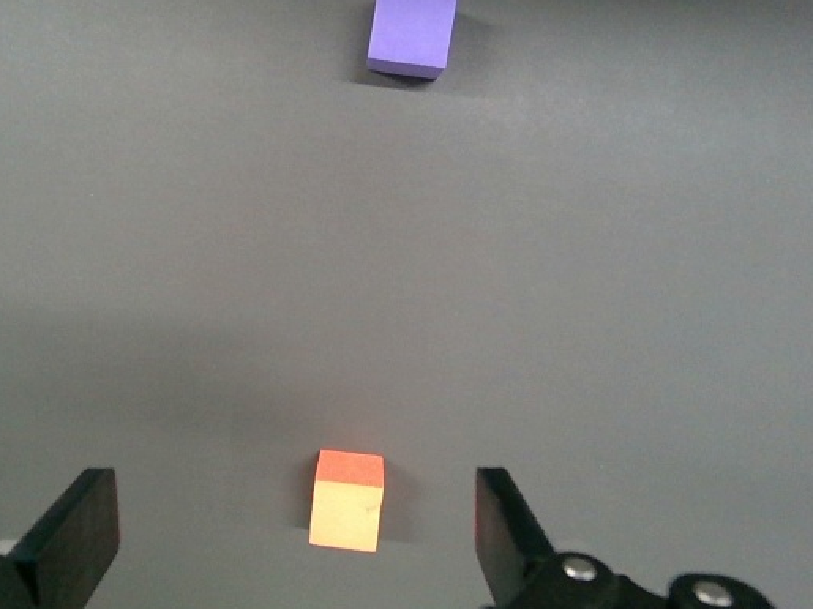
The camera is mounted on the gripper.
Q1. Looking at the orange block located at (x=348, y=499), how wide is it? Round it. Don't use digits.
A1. Six centimetres.

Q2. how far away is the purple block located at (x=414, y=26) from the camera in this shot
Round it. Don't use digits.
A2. Forty-seven centimetres.

